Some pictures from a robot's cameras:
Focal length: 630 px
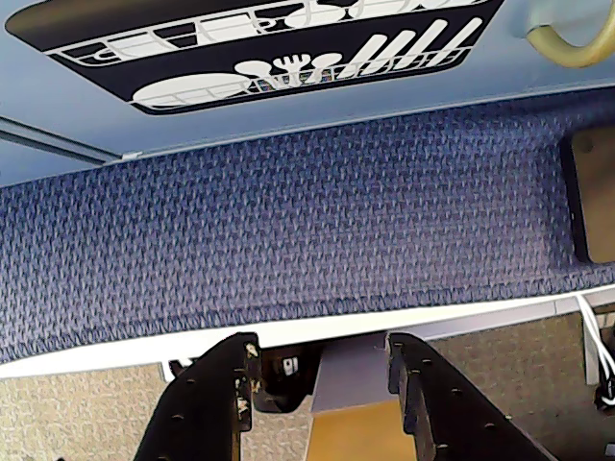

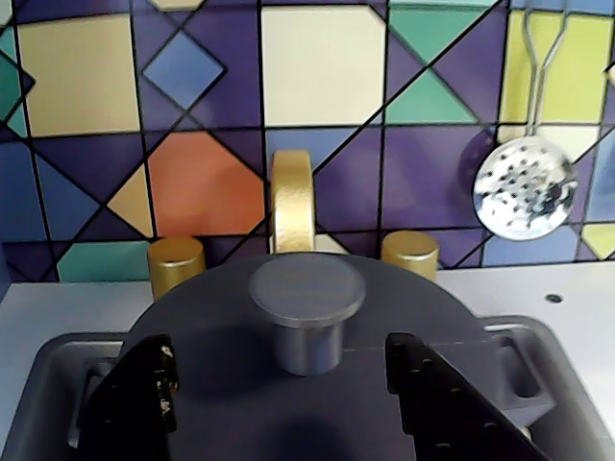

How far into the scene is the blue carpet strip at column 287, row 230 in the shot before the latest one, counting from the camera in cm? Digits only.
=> 29.0
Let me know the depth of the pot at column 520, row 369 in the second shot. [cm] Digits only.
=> 26.4
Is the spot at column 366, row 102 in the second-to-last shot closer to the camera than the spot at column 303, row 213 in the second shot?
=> No.
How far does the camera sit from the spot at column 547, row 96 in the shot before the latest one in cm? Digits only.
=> 28.2
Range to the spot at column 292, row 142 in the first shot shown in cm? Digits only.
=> 28.7
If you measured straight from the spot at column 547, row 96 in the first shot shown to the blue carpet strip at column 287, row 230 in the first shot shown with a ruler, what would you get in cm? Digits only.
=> 13.4
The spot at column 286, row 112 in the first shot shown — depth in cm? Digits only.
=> 26.3
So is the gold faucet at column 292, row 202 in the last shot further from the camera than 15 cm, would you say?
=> Yes.
